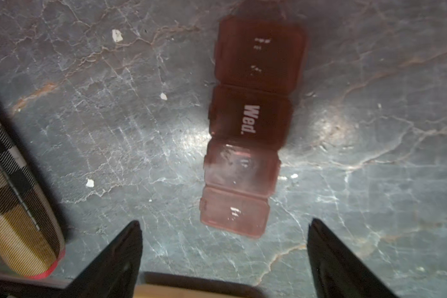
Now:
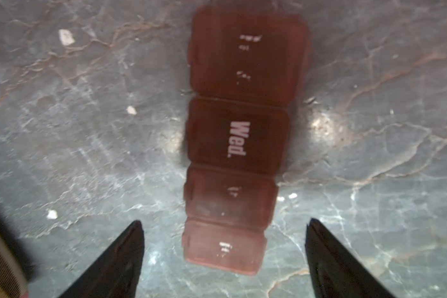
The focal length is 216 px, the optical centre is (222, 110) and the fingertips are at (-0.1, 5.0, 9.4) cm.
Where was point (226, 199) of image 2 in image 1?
[238, 170]
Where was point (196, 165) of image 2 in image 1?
[214, 140]
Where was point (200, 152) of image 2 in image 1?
[219, 129]
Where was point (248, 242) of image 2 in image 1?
[254, 208]
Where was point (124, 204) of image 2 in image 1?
[150, 177]
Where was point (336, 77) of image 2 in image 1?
[332, 75]
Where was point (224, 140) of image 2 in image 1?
[239, 120]
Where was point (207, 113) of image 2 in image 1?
[227, 98]
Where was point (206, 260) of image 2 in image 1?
[218, 223]
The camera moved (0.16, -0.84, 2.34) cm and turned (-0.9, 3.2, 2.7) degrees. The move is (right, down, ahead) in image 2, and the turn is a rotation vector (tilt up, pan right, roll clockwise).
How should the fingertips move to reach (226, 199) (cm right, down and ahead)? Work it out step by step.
In image 1: (238, 170)
Lens distortion: small
With the camera's turn undone = (238, 170) rotated by (0.9, -3.2, -2.7) degrees = (229, 166)
Disparity in y = 166 − 199 = -33 px
Pixels from centre = 166 − 110 = 56 px
Depth = (focal length × move down − pixels from centre × move ahead) / disparity = (216 × (-0.84) − 56 × 2.34) / (-33) = (-181.44 − 131.04) / (-33) = -312.48 / (-33) = 9.5 cm
Right of the camera ≈ 0.2 cm
Down from the camera ≈ 3.6 cm
From the fingertips = (right, down, depth) − fingertips = (0.2, 3.6, 9.5) − (-0.1, 5.0, 9.4) = (0.3, -1.4, 0.1) cm
Would the fingertips close on that exact spot? maybe
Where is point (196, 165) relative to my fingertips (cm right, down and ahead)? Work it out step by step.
In image 1: (214, 140)
Lens distortion: small
With the camera's turn undone = (214, 140) rotated by (0.9, -3.2, -2.7) degrees = (203, 137)
Disparity in y = 137 − 165 = -28 px
Pixels from centre = 137 − 110 = 27 px
Depth = (focal length × move down − pixels from centre × move ahead) / disparity = (216 × (-0.84) − 27 × 2.34) / (-28) = (-181.44 − 63.18) / (-28) = -244.62 / (-28) = 8.7 cm
Right of the camera = (x − centre x) × depth / focal length = (196 − 222) × 8.7 / 216 = -1.0 cm
Down from the camera = (y − centre y) × depth / focal length = (165 − 110) × 8.7 / 216 = 2.2 cm
From the fingertips = (right, down, depth) − fingertips = (-1.0, 2.2, 8.7) − (-0.1, 5.0, 9.4) = (-0.9, -2.8, -0.7) cm
Would the fingertips close on that exact spot? no
